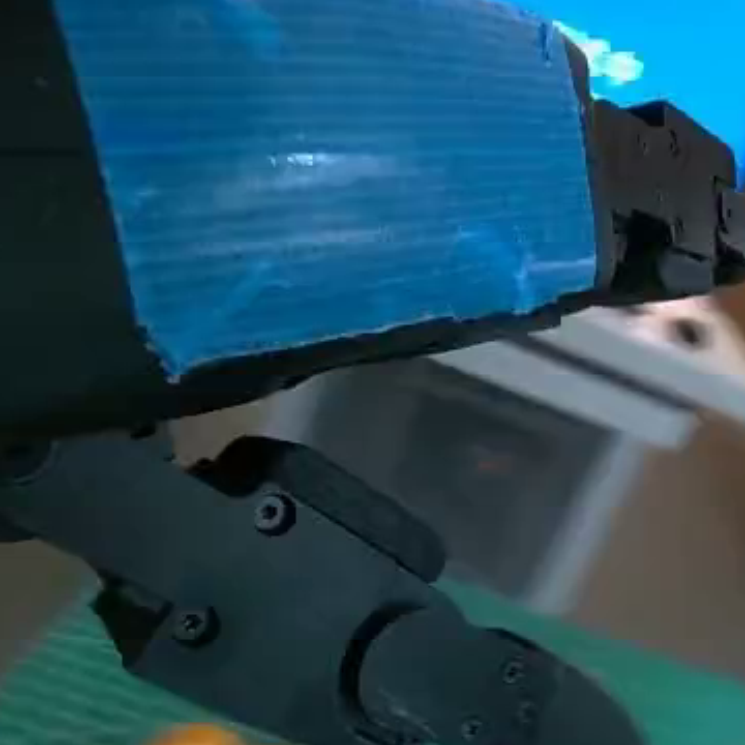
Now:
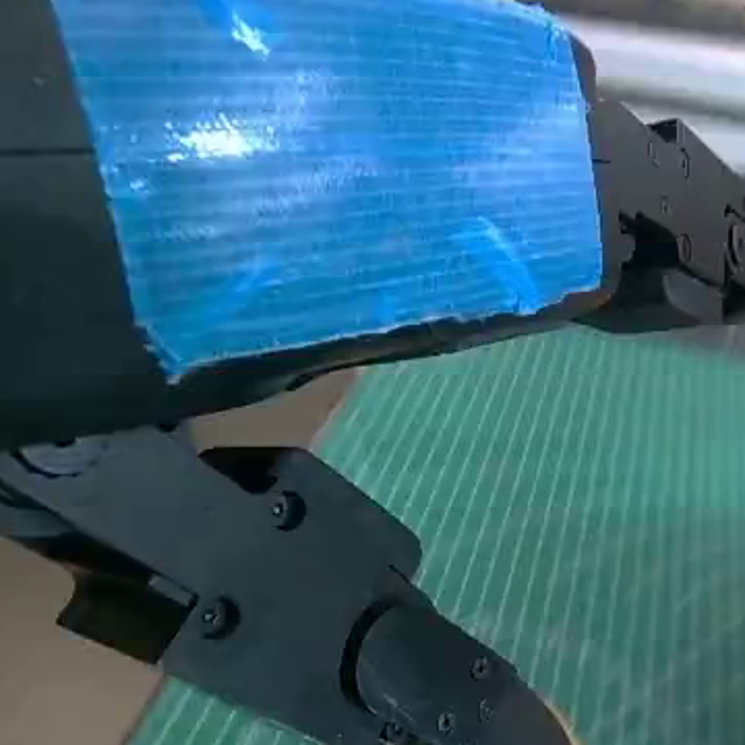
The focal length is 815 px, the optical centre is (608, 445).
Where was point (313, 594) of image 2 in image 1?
on the gripper
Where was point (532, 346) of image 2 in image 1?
hidden
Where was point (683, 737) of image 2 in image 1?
out of view
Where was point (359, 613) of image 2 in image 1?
on the gripper
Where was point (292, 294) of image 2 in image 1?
on the gripper
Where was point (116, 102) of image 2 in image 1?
on the gripper
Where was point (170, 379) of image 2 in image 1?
on the gripper
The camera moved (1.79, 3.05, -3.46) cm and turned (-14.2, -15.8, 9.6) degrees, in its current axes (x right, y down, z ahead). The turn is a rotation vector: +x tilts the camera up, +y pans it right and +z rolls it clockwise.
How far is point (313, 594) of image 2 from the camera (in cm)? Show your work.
Match in image 1: it moves with the camera, so can't triangulate
Depth ≈ 8.6 cm
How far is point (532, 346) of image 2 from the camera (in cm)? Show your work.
Match in image 1: hidden, so can't triangulate
Depth ≈ 52.0 cm
